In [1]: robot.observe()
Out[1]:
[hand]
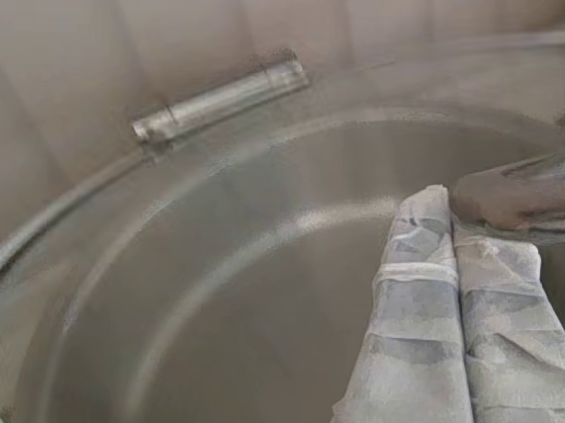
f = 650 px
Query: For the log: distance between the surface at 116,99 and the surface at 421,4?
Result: 24.5 centimeters
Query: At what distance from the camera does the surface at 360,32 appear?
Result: 50.5 centimeters
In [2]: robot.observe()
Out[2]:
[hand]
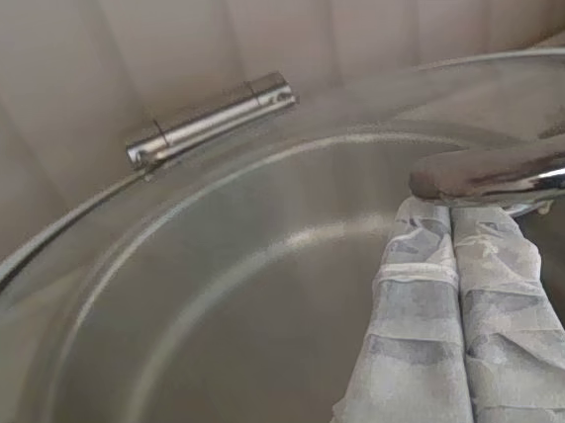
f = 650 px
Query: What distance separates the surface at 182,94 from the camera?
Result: 48.1 centimeters
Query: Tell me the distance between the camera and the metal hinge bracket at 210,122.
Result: 41.1 centimeters
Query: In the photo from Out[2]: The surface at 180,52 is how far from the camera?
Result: 46.4 centimeters
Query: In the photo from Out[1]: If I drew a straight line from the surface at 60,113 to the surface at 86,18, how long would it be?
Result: 6.4 centimeters
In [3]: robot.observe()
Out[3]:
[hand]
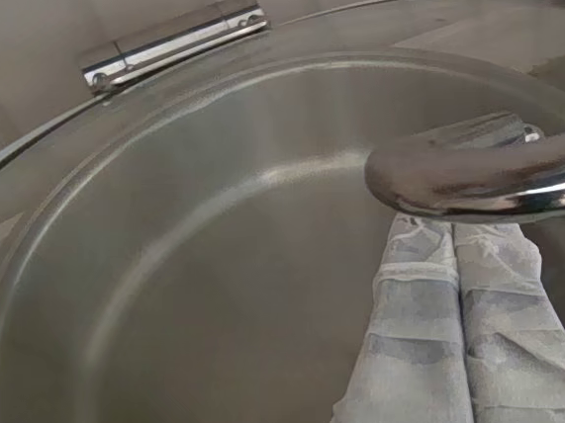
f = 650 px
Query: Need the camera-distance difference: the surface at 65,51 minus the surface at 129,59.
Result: 6.2 centimeters
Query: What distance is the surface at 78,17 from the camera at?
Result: 43.6 centimeters
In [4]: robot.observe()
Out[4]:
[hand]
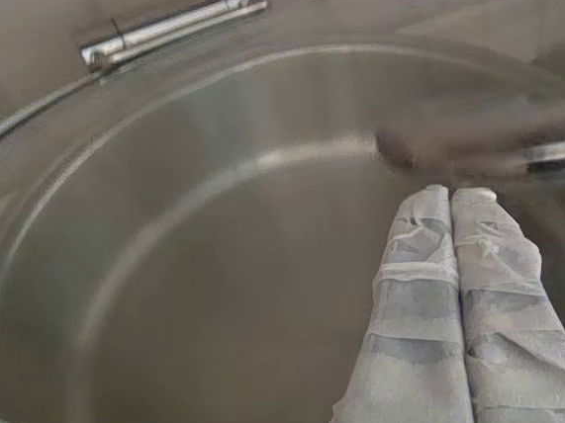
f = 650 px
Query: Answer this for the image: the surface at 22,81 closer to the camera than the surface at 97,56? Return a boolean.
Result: false
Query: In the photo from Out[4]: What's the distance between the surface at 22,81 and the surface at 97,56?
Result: 10.0 centimeters
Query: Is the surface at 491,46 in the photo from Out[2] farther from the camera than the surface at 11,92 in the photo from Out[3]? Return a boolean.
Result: true
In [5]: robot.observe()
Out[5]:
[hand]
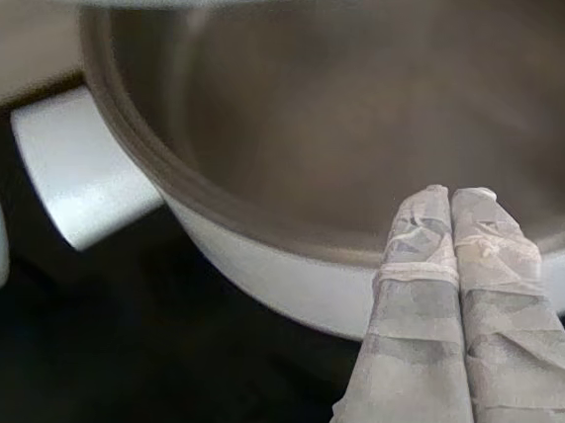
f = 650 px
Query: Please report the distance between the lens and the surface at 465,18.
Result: 40.9 centimeters
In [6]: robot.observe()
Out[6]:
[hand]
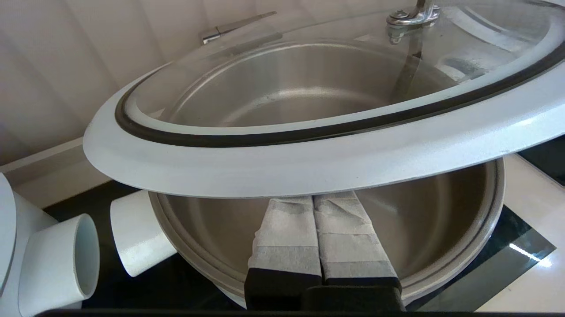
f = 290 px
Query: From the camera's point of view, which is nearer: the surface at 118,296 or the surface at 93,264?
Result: the surface at 93,264
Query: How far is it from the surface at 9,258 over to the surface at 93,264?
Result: 6.0 centimeters
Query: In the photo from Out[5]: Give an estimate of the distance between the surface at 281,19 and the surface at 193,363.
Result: 22.2 centimeters
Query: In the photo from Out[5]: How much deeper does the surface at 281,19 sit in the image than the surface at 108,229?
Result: 12.3 centimeters
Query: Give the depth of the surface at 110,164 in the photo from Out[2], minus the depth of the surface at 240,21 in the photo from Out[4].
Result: 9.0 centimeters
